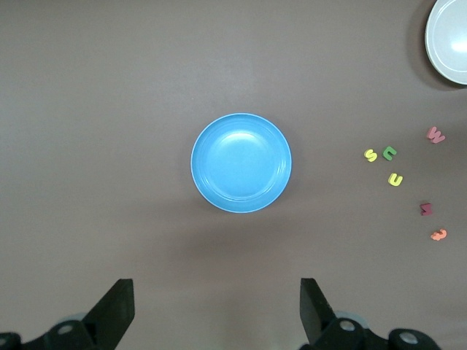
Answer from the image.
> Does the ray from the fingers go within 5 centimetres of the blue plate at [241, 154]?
no
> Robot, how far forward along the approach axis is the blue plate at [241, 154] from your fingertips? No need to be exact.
approx. 41 centimetres
